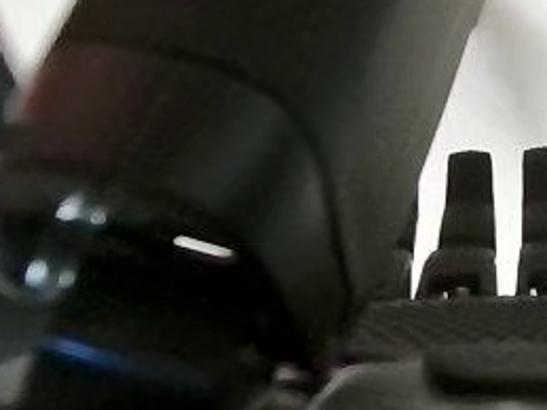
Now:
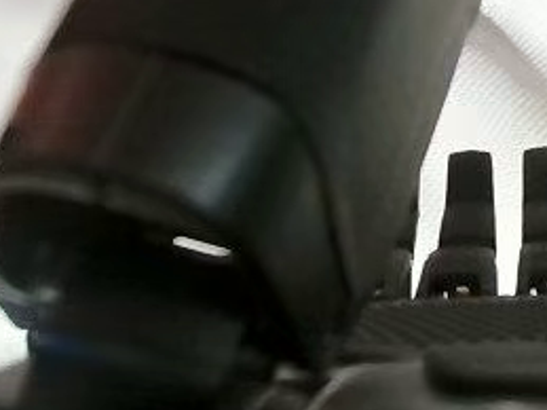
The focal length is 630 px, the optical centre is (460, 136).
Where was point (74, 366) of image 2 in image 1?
on the gripper
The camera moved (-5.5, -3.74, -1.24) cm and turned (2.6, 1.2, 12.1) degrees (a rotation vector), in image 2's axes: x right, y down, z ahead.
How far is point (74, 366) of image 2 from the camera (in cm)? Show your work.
Match in image 1: it moves with the camera, so can't triangulate
Depth by eye ≈ 5.2 cm
